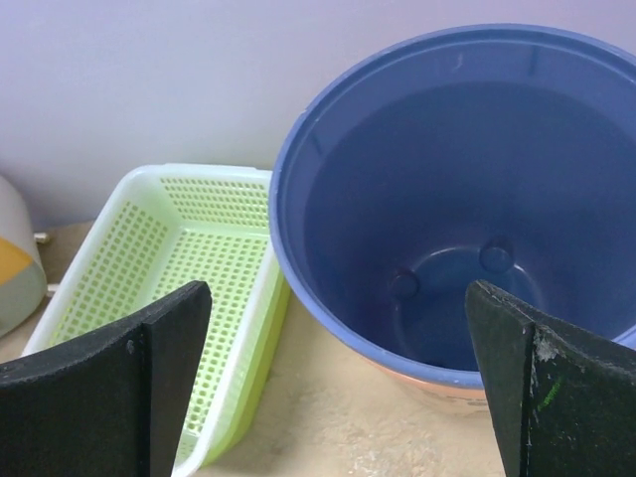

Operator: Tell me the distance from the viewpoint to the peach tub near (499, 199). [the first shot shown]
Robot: 0.427 metres.
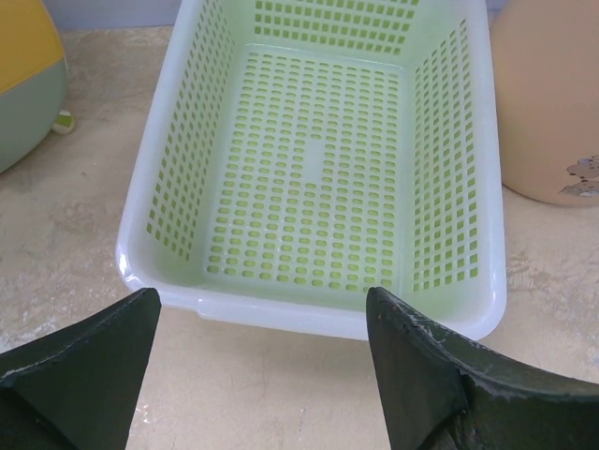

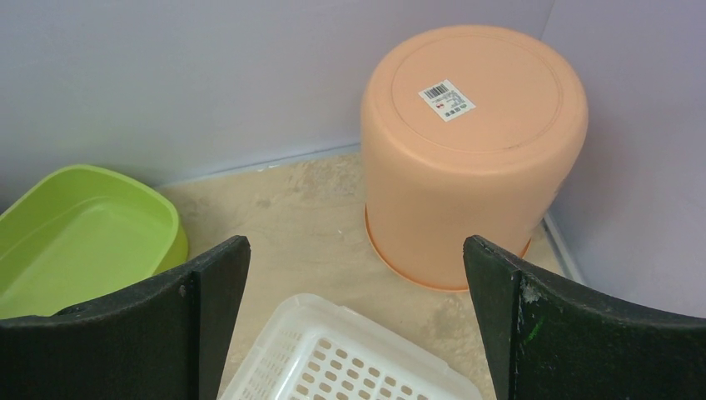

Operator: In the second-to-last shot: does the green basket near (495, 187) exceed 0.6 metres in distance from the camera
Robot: No.
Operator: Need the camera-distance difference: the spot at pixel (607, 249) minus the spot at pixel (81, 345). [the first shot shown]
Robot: 0.232 metres.
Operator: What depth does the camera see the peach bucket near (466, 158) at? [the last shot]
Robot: 0.288 metres.
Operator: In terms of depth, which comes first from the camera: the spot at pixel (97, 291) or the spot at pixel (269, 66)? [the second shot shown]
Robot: The spot at pixel (97, 291).
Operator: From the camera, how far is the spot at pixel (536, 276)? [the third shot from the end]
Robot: 0.451 metres.
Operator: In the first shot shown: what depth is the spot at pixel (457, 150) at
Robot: 0.379 metres.
